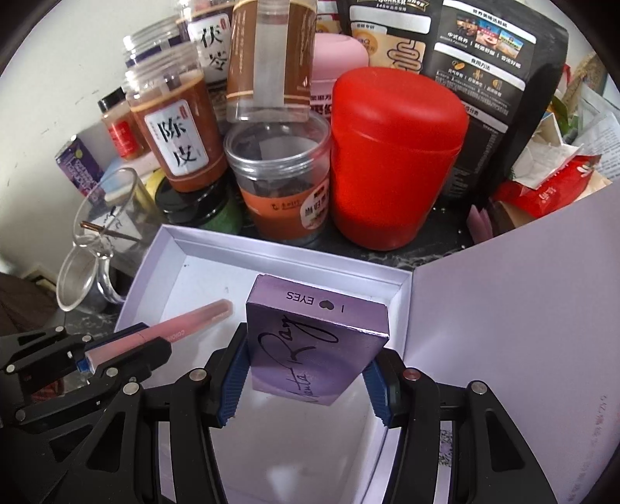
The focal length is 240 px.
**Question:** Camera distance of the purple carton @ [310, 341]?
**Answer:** 0.083 m

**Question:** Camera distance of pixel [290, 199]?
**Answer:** 0.179 m

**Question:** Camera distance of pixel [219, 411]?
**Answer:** 0.063 m

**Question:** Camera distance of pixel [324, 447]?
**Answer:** 0.152 m

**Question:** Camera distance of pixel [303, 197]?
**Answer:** 0.182 m

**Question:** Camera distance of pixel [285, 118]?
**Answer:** 0.133 m

